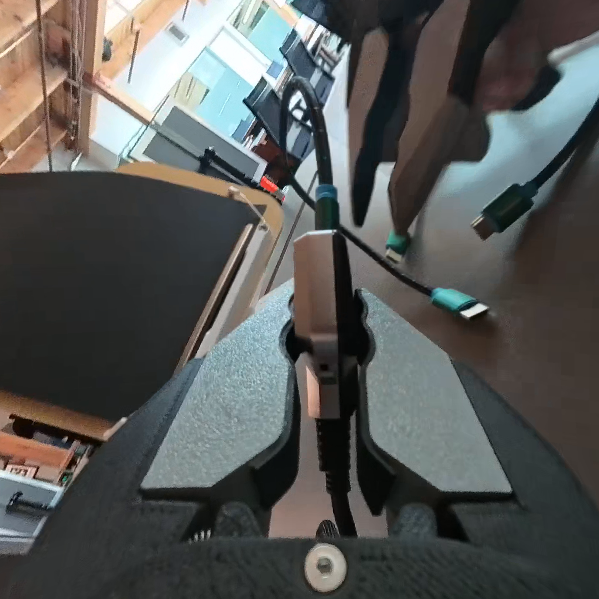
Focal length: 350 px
What's the distance between the point at (529, 342) and the point at (80, 426) in centimeters?
Answer:
36.2 cm
Quick one: depth of the point at (502, 337) in centimeters?
Answer:
18.6 cm
What is the depth value of the point at (394, 183) in centimeters?
Answer:
17.4 cm
Checking: how far is the point at (566, 475) from my camera right now in centimeters?
Answer:
6.0 cm
depth of the point at (80, 426) relative to the point at (506, 431), how much more
Report lengths in centimeters.
Answer:
25.6 cm
